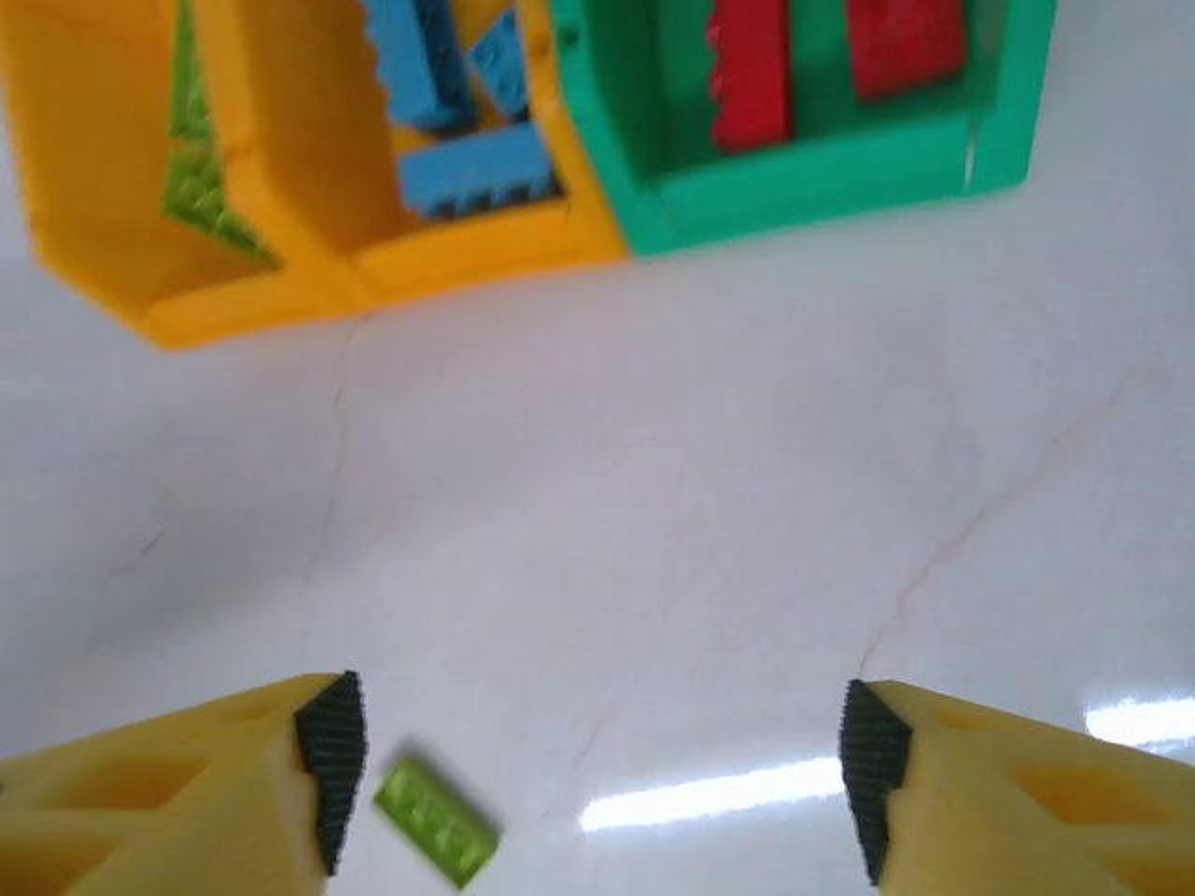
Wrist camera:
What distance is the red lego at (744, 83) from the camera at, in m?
Approximately 0.23 meters.

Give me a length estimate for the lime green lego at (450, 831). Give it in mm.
Somewhere around 63 millimeters.

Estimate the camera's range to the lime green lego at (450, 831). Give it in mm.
I'd say 357 millimeters.

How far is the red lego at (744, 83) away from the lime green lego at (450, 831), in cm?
About 35 centimeters.

